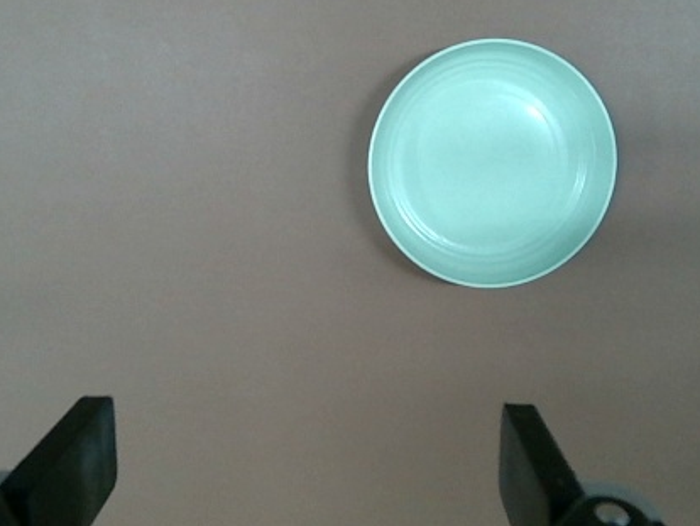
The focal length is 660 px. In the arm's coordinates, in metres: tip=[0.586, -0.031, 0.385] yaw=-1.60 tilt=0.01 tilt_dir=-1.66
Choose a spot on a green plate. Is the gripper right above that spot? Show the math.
Green plate: at (494, 163)
Where the gripper would land: (335, 220)
Error right in the image ≈ 0.134 m
Error up in the image ≈ 0.046 m
Image right, in the arm's axes = (cos(yaw), sin(yaw)) = (cos(-1.60), sin(-1.60)) = (-0.029, -1.000)
Image up, in the arm's axes = (-sin(yaw), cos(yaw)) = (1.000, -0.029)
Move = error right × image right + error up × image up = 0.134 × (-0.029, -1.000) + 0.046 × (1.000, -0.029) = (0.042, -0.135) m
Goal = tip + move = (0.586, -0.031) + (0.042, -0.135) = (0.628, -0.166) m
Distance to move = √(0.042² + (-0.135)²) = 0.141 m
Lined up (within 0.02 m)? 0.141 ≥ 0.02, so no
